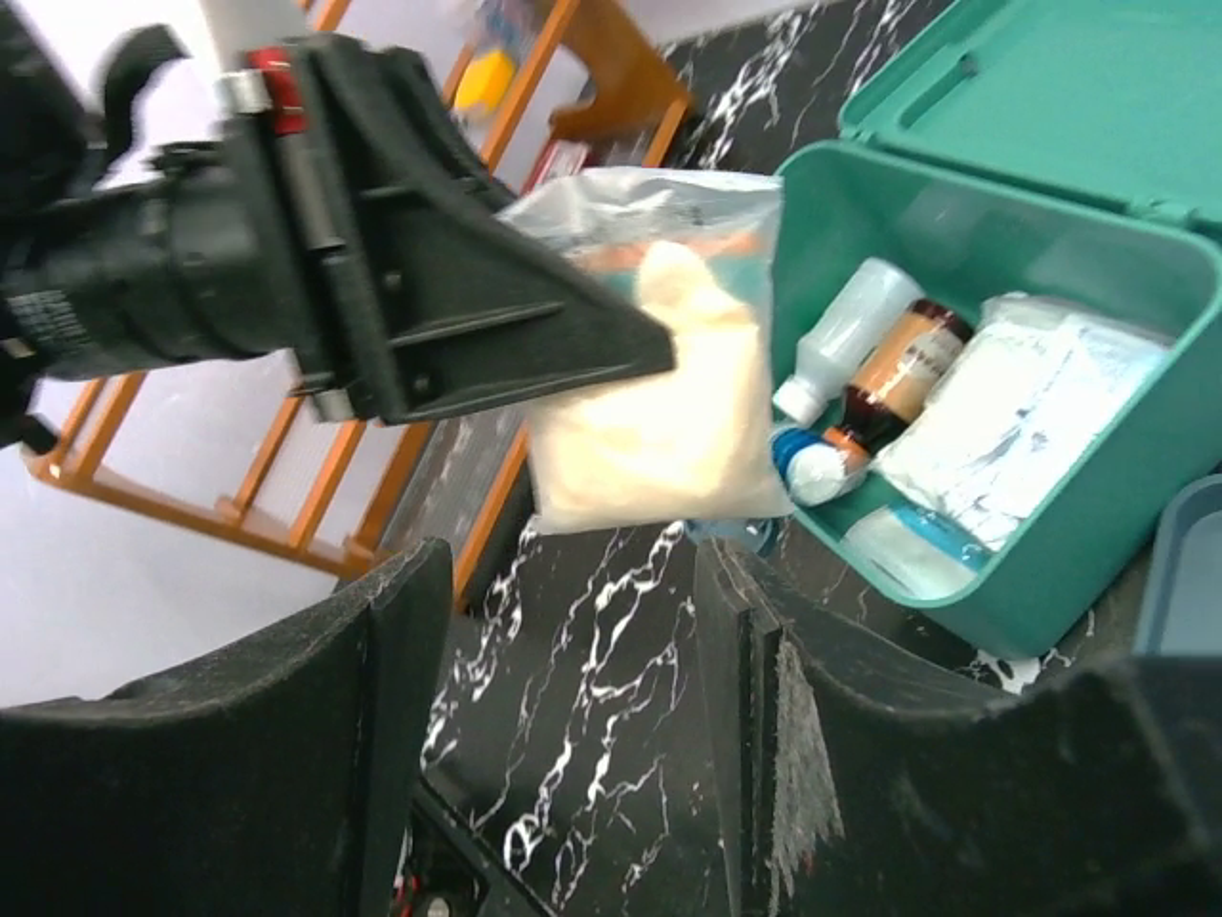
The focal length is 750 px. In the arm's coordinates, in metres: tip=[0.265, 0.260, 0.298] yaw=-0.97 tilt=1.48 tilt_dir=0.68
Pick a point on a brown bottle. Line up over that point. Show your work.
Brown bottle: at (888, 390)
Where the gripper would land: (999, 758)
Gap right in the picture ≈ 0.007 m, after correcting for the viewing angle (in raw pixels, the point is left of the landing spot)
Gap up in the picture ≈ 0.173 m
Picture right, in the arm's axes = (cos(yaw), sin(yaw)) = (cos(-0.97), sin(-0.97)) = (0.565, -0.825)
Picture up, in the arm's axes = (-sin(yaw), cos(yaw)) = (0.825, 0.565)
Move = gap right × picture right + gap up × picture up = 0.007 × (0.565, -0.825) + 0.173 × (0.825, 0.565) = (0.147, 0.092) m
Goal = tip + move = (0.265, 0.260) + (0.147, 0.092) = (0.412, 0.352) m
Length of the move = √(0.147² + 0.092²) = 0.173 m
Lined up before the move (within 0.02 m)? 0.173 ≥ 0.02, so no
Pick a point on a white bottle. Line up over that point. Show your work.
White bottle: at (881, 291)
Where the gripper would land: (999, 758)
Gap right in the picture ≈ 0.018 m, after correcting for the viewing angle (in raw pixels, the point is left of the landing spot)
Gap up in the picture ≈ 0.236 m
Picture right, in the arm's axes = (cos(yaw), sin(yaw)) = (cos(-0.97), sin(-0.97)) = (0.565, -0.825)
Picture up, in the arm's axes = (-sin(yaw), cos(yaw)) = (0.825, 0.565)
Move = gap right × picture right + gap up × picture up = 0.018 × (0.565, -0.825) + 0.236 × (0.825, 0.565) = (0.205, 0.118) m
Goal = tip + move = (0.265, 0.260) + (0.205, 0.118) = (0.470, 0.378) m
Length of the move = √(0.205² + 0.118²) = 0.237 m
Lined up before the move (within 0.02 m)? 0.237 ≥ 0.02, so no
